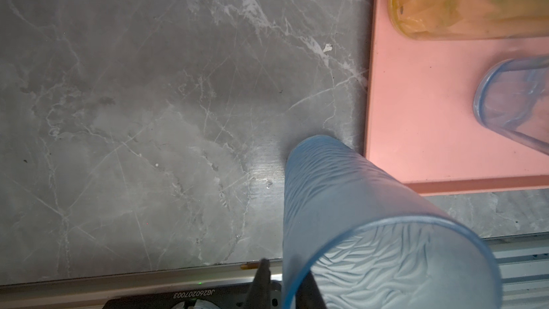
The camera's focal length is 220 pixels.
Query: How much reach is still needed along the approach axis to get level with the salmon-pink rectangular plastic tray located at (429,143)?
Result: 5.0 inches.
Query: To get my fingers lined up with the salmon-pink rectangular plastic tray, which way and how far do I move sideways?
Result: Right: 5.4 inches.
